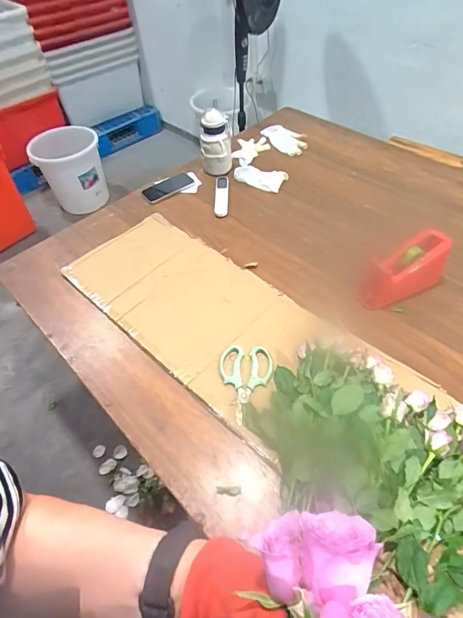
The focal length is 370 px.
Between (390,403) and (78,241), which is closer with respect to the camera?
(390,403)

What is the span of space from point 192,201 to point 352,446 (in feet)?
2.687

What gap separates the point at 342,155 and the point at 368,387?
3.609ft

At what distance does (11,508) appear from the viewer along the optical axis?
305mm

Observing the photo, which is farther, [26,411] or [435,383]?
[26,411]

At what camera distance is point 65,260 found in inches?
37.76

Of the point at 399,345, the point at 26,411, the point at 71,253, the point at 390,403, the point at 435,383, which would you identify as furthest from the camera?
the point at 26,411

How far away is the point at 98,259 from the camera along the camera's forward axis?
0.919 metres

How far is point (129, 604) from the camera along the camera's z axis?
0.266 meters

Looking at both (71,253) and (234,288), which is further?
(71,253)

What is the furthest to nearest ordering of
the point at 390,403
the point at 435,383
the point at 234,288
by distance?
the point at 234,288
the point at 435,383
the point at 390,403

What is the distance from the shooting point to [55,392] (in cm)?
152.8

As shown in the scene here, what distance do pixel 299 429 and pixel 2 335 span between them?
5.574 ft

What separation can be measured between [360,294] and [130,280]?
53.8cm

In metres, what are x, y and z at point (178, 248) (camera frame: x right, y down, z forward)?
(-0.138, -0.156, 0.958)

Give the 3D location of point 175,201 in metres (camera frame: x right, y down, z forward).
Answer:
(-0.171, -0.324, 1.122)

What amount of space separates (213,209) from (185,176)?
0.196 meters

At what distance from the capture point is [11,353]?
5.458 ft

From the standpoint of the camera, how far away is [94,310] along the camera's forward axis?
0.859 m

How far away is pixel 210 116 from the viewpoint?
127.6 centimetres

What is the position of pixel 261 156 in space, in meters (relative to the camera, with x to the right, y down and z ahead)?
(0.112, -0.579, 1.412)

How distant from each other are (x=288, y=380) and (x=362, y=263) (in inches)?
15.07

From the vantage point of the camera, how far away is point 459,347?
0.766 metres
